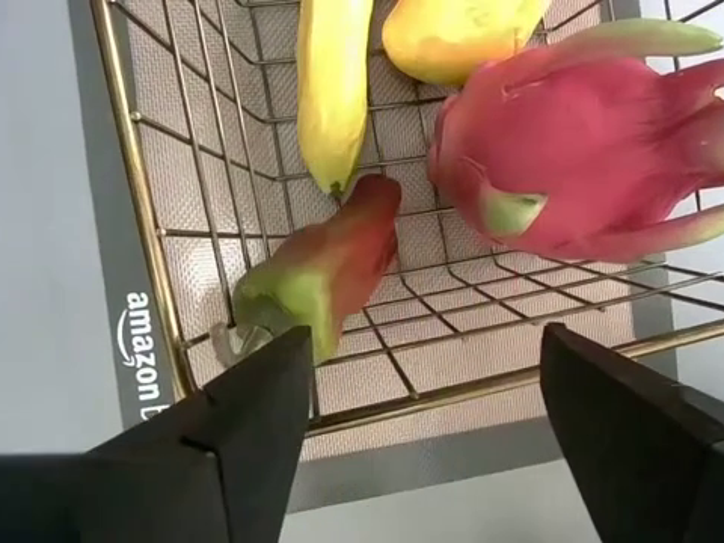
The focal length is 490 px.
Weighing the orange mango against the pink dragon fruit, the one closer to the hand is the pink dragon fruit.
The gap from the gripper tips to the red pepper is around 4.9 cm.
